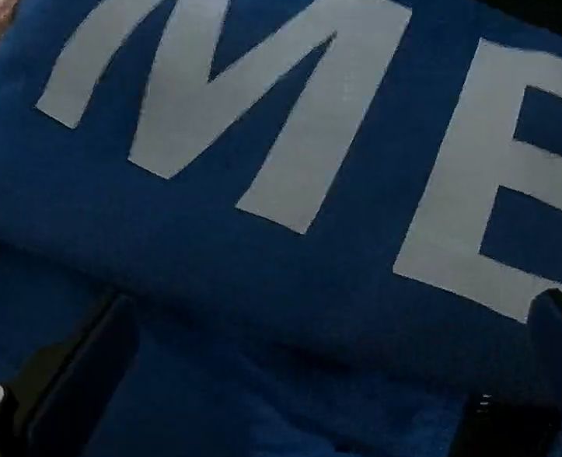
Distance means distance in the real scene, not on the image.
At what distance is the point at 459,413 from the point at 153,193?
4.59 inches

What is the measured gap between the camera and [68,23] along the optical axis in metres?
0.161

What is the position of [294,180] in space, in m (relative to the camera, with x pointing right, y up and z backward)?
(0.004, 0.015, -0.151)

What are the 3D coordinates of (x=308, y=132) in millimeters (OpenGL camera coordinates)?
(9, 32, -155)

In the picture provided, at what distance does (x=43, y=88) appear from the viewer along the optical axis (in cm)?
15.7

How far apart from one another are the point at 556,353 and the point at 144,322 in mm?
114

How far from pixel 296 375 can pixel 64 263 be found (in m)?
0.081

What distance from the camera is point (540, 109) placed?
0.151m

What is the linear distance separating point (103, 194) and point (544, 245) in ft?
0.472

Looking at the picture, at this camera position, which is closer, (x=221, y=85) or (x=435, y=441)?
(x=435, y=441)

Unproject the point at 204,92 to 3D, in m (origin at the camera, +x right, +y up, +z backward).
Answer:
(-0.027, 0.046, -0.158)

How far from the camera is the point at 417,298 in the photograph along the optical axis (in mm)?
137

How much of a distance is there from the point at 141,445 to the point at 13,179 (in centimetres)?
9.8

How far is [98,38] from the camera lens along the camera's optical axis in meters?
0.161

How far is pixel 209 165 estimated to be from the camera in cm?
15.1

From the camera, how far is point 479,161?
15.0 centimetres

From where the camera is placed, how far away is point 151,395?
0.443 feet

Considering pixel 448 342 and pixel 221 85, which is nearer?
pixel 448 342

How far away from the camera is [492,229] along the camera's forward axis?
142 mm

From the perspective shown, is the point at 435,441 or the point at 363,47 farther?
the point at 363,47

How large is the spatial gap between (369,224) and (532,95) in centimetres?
8.0
